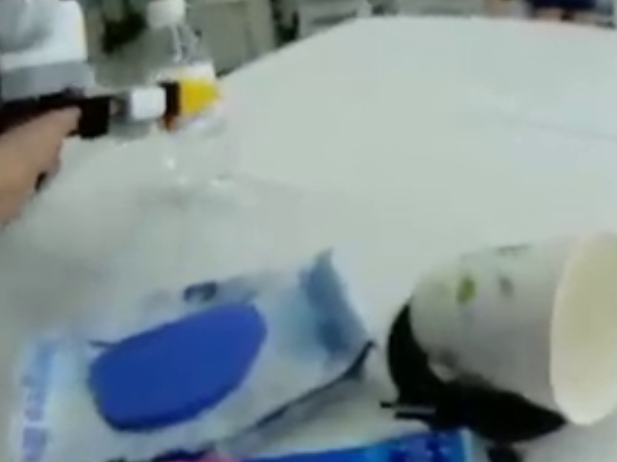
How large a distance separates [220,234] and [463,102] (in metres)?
0.30

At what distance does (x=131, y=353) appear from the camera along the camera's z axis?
25.6 cm

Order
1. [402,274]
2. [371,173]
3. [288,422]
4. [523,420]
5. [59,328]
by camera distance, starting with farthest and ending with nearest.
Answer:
[371,173] → [59,328] → [402,274] → [288,422] → [523,420]

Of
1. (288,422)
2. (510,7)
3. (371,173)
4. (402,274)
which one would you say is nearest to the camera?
(288,422)

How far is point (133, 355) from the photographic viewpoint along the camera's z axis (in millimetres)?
254

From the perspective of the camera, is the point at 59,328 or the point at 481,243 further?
the point at 59,328

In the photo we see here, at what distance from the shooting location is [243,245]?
0.34 meters

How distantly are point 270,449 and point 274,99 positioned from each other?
0.52 m

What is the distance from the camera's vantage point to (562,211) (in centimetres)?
29.2

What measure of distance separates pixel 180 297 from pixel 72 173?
0.42 metres

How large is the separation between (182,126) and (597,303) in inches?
13.23

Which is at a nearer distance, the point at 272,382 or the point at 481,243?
the point at 272,382

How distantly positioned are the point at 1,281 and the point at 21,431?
251 millimetres

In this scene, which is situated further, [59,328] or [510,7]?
[510,7]

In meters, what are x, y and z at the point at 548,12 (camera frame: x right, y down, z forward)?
(1.256, -1.256, 2.185)

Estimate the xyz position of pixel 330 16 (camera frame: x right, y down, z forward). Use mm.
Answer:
(114, -1450, 2983)

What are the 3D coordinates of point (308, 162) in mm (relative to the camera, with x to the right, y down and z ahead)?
(-1, -63, 434)

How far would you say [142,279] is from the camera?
1.109ft

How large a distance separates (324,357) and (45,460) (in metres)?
0.16

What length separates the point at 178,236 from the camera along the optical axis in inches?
14.81

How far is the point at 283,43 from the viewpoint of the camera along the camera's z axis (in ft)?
11.71

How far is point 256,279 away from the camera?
0.943ft

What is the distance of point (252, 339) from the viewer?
242 millimetres
